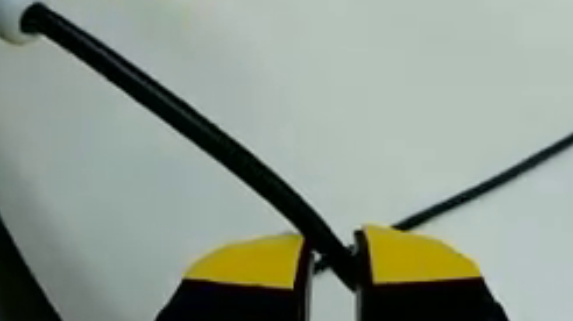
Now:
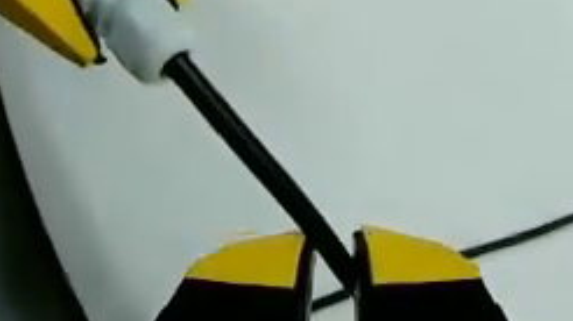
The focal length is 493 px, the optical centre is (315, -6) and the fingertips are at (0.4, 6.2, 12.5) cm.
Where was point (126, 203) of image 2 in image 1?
[91, 209]
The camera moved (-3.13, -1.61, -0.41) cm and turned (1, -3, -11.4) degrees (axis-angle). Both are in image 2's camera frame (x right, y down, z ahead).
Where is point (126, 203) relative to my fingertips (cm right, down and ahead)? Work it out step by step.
Same point in image 1: (91, 209)
Lens distortion: too large to triangulate
Estimated depth ≈ 26.0 cm
Right of the camera ≈ -11.3 cm
Down from the camera ≈ 12.5 cm
Offset = (right, down, depth) − fingertips = (-11.3, 12.5, 26.0) − (0.4, 6.2, 12.5) = (-11.7, 6.3, 13.5) cm
Between the fingers? no
